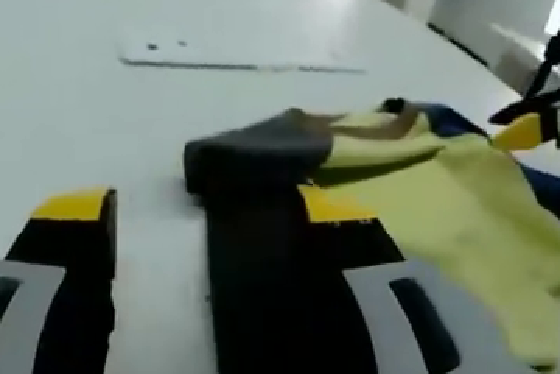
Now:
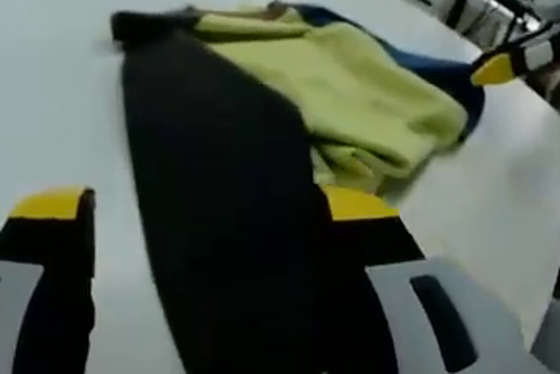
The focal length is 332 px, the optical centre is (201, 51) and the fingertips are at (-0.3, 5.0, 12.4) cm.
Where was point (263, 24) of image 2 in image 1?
[398, 144]
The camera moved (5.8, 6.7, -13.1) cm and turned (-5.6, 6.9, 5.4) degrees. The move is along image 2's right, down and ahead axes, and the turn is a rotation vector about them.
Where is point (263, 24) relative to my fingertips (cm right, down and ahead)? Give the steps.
In image 1: (398, 144)
Lens distortion: too large to triangulate
Depth ~ 36.9 cm
Right of the camera = (x - centre x) * depth / focal length = (263 - 201) * 36.9 / 332 = 6.9 cm
Down from the camera = (y - centre y) * depth / focal length = (24 - 51) * 36.9 / 332 = -3.0 cm
From the fingertips = (right, down, depth) - fingertips = (6.9, -3.0, 36.9) - (-0.3, 5.0, 12.4) = (7.2, -8.0, 24.5) cm
Between the fingers? no
